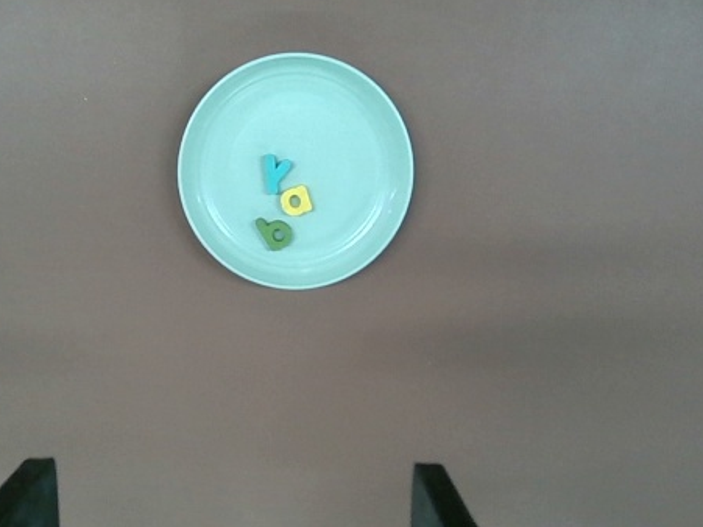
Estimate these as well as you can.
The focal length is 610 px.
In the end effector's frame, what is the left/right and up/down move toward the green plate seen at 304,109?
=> right 1.4 inches; up 5.6 inches
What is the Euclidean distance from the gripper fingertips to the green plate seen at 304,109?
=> 15.6 inches
